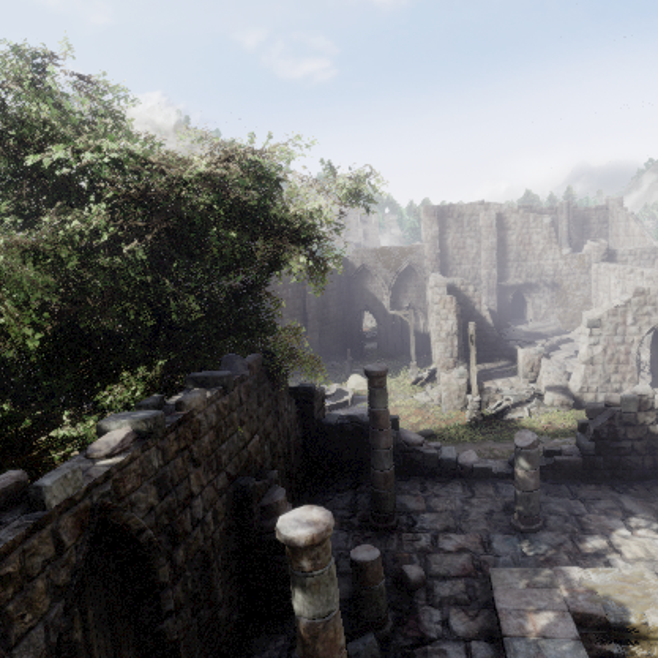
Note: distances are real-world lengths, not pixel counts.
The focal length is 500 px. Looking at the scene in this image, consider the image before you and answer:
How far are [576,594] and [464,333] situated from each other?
2698cm

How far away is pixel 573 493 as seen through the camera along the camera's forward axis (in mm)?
13769

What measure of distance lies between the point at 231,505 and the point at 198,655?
2248 mm

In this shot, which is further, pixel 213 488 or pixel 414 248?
pixel 414 248

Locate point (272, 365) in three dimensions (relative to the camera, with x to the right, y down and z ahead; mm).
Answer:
(-1222, 745, 11338)

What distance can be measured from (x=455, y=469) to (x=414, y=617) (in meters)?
5.66

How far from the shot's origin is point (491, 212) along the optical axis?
141 feet

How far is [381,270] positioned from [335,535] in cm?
3416

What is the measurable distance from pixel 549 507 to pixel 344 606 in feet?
19.7

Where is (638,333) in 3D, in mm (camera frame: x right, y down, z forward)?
(15347, 175, 24431)

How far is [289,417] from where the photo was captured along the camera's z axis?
44.9ft

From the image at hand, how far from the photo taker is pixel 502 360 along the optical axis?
35.6 m

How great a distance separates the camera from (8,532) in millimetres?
5058

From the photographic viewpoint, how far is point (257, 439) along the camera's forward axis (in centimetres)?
1109

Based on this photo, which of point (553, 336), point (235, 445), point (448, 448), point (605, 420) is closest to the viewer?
point (235, 445)

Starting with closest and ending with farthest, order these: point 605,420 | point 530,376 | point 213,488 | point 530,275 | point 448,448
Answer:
point 213,488 < point 605,420 < point 448,448 < point 530,376 < point 530,275

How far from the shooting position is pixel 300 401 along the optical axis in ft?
50.0

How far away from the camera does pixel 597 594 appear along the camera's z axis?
377 inches

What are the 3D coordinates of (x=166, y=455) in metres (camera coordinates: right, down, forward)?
(-2.32, 1.77, 7.66)

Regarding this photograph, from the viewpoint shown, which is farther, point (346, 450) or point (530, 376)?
point (530, 376)

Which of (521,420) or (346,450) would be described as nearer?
(346,450)

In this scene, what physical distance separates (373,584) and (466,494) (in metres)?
5.68

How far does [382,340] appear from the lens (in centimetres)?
4644
